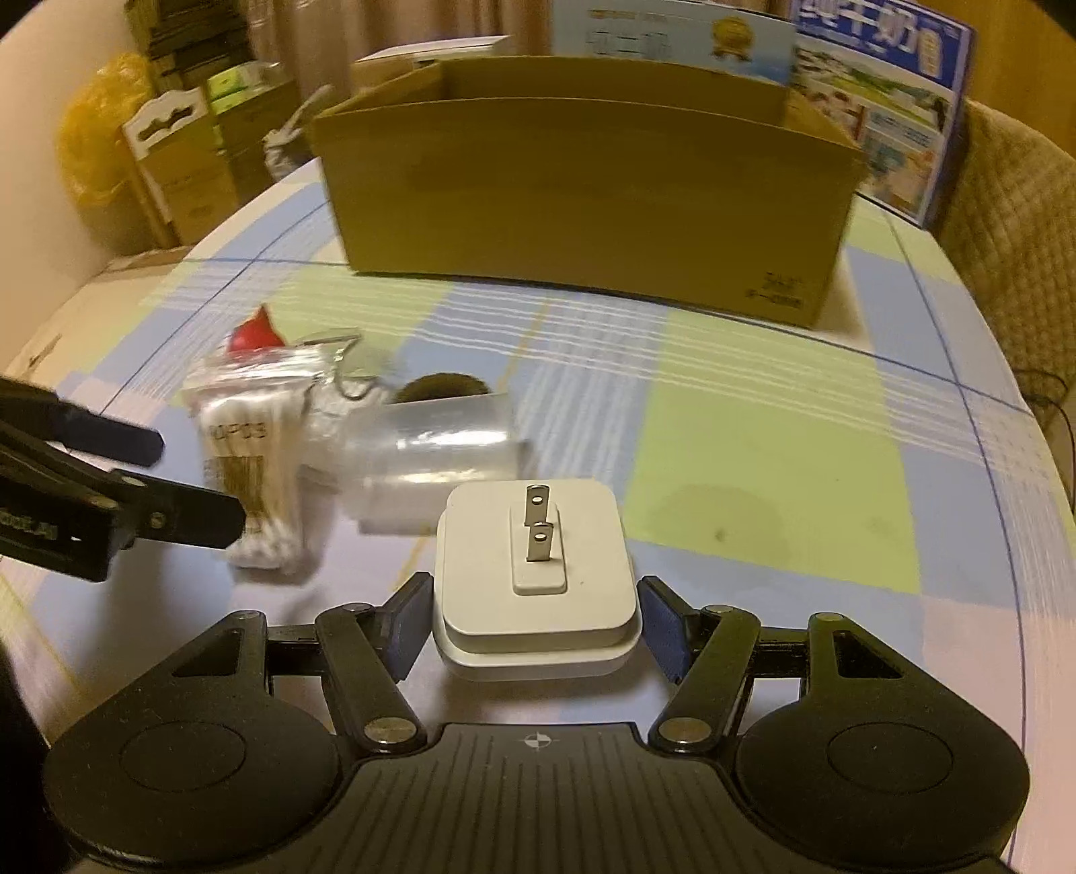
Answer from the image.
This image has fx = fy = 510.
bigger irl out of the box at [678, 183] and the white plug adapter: the box
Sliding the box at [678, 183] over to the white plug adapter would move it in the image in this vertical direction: down.
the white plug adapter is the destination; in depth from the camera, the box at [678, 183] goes closer
